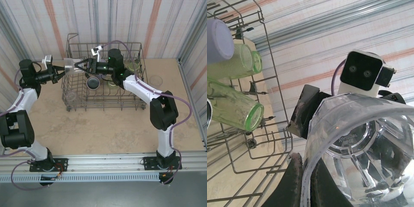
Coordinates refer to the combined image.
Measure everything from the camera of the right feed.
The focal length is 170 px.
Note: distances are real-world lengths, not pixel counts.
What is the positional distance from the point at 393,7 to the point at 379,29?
11.1 cm

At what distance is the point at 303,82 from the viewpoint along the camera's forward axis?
0.89 metres

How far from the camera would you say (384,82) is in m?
0.21

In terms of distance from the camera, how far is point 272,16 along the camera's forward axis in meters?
0.68

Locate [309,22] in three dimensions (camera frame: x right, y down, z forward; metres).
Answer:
(-0.006, -0.397, 0.824)

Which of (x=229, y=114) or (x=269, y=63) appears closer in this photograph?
(x=229, y=114)

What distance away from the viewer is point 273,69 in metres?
0.90

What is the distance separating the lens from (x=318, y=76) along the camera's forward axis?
0.88 meters

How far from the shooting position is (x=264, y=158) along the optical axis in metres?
0.65

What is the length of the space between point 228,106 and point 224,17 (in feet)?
1.28

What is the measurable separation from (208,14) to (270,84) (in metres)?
0.46

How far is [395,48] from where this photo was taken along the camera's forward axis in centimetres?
82.8

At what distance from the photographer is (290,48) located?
0.88m

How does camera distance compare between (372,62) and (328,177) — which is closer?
(328,177)

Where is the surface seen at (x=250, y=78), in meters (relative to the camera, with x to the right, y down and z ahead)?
(-0.251, -0.104, 0.693)

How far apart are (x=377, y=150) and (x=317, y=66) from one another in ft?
2.51

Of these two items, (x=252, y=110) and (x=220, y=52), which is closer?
(x=220, y=52)
